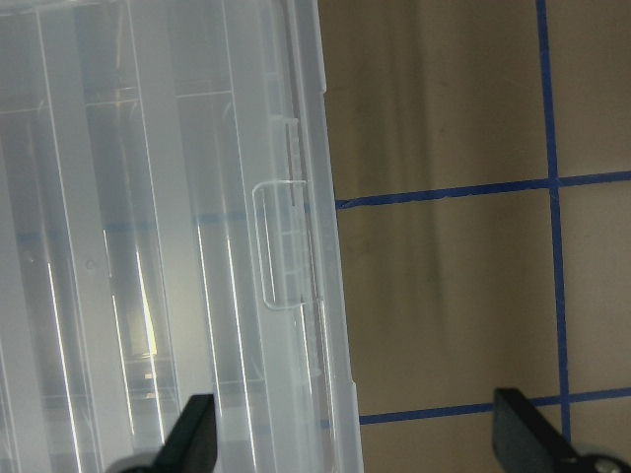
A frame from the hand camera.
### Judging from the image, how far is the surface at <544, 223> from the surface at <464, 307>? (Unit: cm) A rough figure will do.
Just about 12cm.

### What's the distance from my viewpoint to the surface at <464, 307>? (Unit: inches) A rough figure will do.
It's about 20in away.

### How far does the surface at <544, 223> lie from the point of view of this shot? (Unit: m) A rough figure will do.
Estimated at 0.49m.

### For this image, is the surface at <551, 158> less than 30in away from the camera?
yep

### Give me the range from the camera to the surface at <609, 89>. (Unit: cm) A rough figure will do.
It's roughly 48cm from the lens.

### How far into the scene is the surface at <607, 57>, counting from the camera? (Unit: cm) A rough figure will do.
I'd estimate 48cm.

